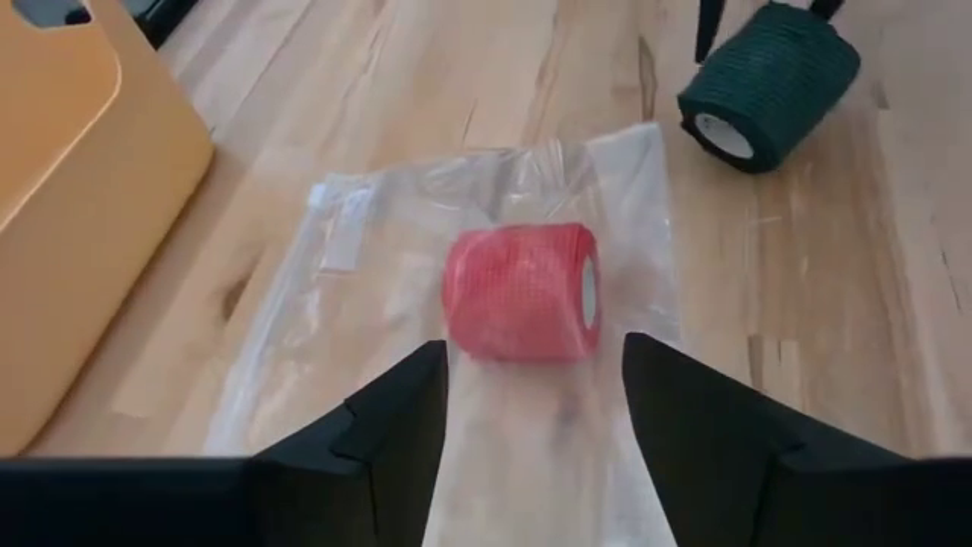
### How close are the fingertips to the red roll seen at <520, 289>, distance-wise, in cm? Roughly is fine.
About 8 centimetres

